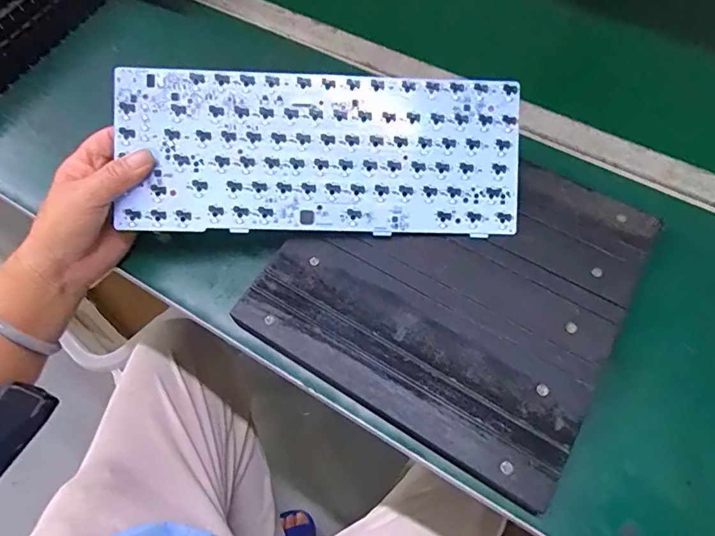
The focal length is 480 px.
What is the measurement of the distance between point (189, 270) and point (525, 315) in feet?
0.859

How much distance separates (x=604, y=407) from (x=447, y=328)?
0.116m

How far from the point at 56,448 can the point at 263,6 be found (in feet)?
2.624

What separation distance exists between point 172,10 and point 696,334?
0.606m

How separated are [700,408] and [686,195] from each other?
0.188 m

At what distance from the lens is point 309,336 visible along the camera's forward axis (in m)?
0.349

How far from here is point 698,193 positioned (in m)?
0.414

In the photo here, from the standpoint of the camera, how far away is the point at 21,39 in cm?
48.7

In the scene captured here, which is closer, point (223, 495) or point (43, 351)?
point (43, 351)

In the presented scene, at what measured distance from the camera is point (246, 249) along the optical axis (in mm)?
381

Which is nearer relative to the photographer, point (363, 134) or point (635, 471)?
point (635, 471)

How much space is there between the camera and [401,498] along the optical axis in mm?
527

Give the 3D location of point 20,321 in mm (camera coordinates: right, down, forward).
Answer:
(-243, 39, 346)

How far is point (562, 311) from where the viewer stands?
1.157ft

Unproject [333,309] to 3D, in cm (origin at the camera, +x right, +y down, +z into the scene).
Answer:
(-1.8, 3.1, 35.6)

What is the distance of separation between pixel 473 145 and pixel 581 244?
0.378 ft

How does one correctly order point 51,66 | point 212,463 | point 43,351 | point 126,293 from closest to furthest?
point 43,351, point 51,66, point 212,463, point 126,293

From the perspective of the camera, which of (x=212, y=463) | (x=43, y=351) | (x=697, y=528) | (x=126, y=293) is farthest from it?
(x=126, y=293)

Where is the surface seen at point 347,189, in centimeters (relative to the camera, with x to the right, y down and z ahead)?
(-0.8, -6.2, 37.4)

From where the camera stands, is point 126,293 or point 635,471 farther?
point 126,293

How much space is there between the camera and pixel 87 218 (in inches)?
13.56

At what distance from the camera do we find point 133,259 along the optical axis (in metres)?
0.392

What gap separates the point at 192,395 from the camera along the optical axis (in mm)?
598
